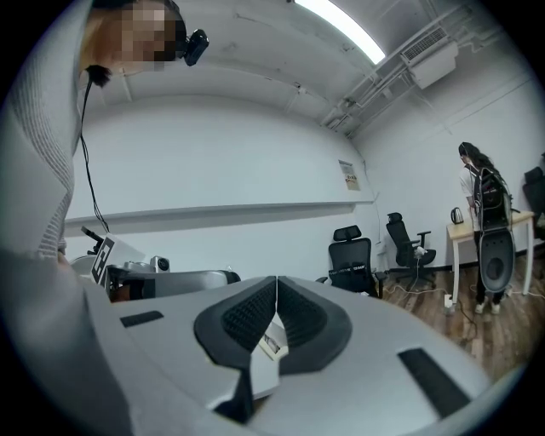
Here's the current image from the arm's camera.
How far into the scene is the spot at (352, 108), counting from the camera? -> 180.8 centimeters.
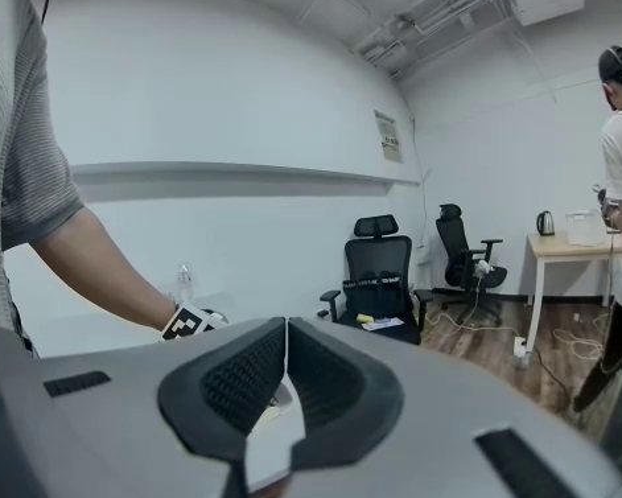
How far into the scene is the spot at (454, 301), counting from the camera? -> 207.7 centimeters.
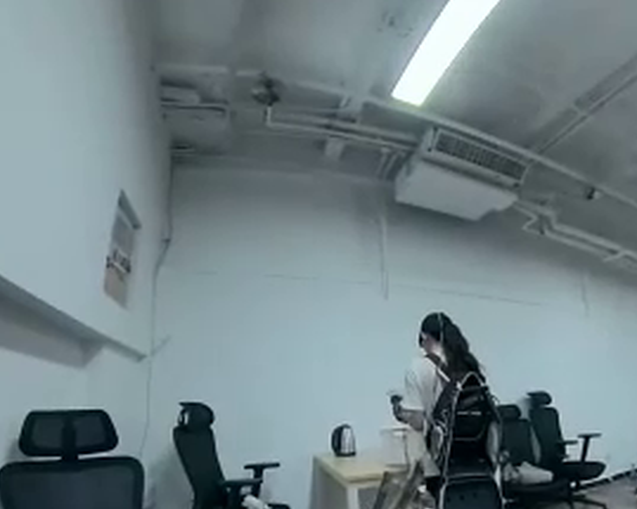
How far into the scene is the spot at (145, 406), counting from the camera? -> 236.2 centimeters.
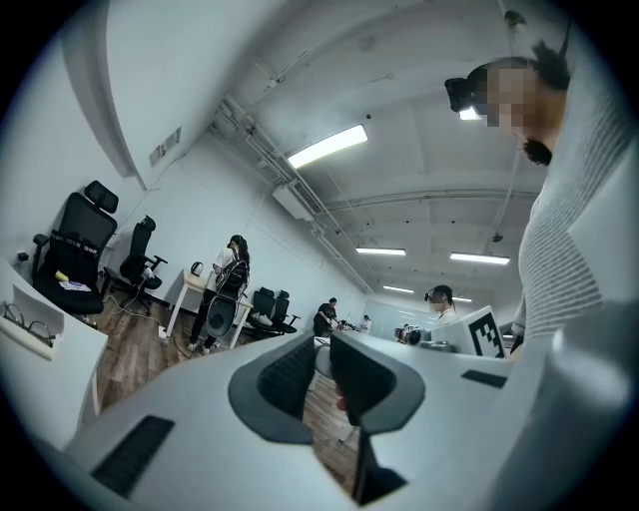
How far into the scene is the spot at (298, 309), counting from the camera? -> 406.2 centimeters.
